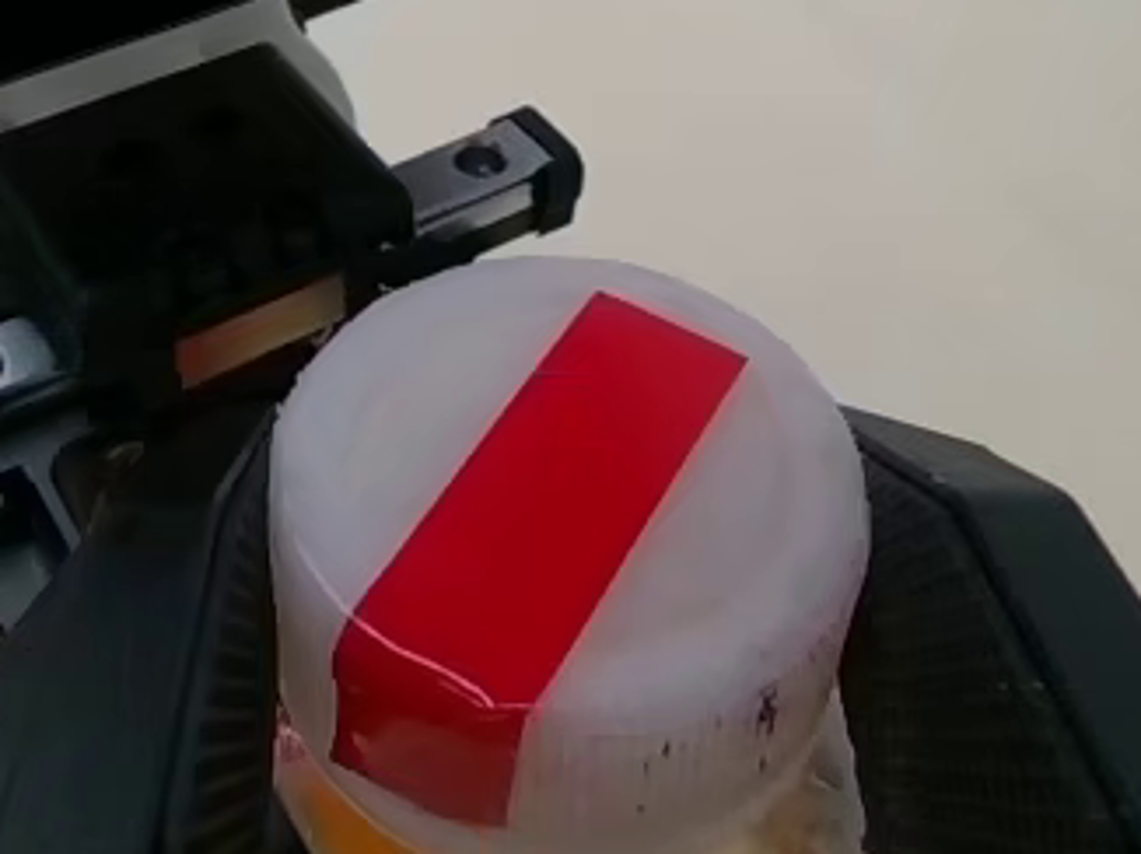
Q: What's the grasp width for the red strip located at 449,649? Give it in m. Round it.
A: A grasp on the red strip located at 449,649 requires a jaw opening of about 0.01 m.
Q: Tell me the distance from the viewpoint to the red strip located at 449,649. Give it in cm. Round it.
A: Looking through the camera, the red strip located at 449,649 is about 8 cm away.
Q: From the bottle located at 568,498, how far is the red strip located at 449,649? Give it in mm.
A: Between the bottle located at 568,498 and the red strip located at 449,649, the distance is 12 mm.
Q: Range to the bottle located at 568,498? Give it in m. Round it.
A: The z-distance from the camera to the bottle located at 568,498 is 0.09 m.
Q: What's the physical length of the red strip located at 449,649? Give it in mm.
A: Measured end to end, the red strip located at 449,649 is approximately 36 mm.
